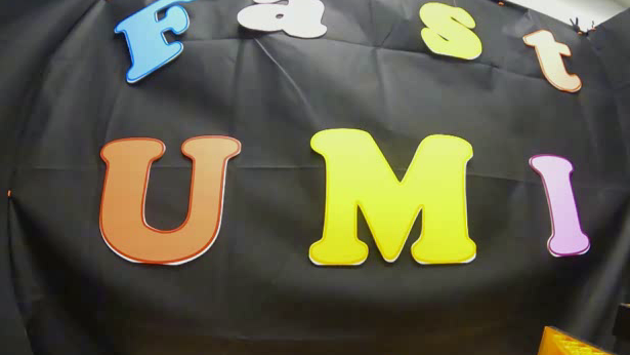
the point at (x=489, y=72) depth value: 26.5 inches
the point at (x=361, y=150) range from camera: 23.0 inches
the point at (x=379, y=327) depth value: 21.0 inches
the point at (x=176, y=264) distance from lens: 20.6 inches
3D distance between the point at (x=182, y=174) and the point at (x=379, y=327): 18.9 inches
